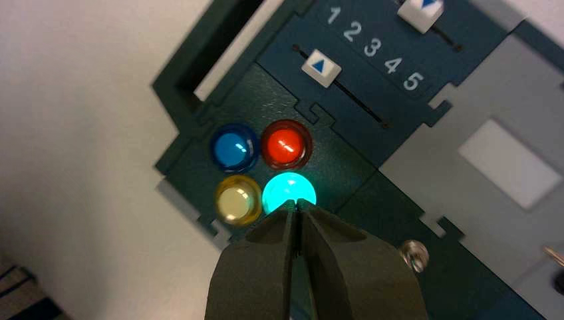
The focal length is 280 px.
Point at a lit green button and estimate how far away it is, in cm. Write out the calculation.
Position in the image: (287, 189)
Opposite edges: (262, 195), (312, 185)
Size in the image = √((312 - 262)² + (195 - 185)²) = 51 px
Real size ≈ 3.1 cm
Distance from the camera = focal length · real size / size in the image = 280 · 3.1 / 51 = 17.0 cm
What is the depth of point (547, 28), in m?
0.216
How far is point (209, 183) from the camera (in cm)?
18.6
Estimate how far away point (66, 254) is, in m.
0.318
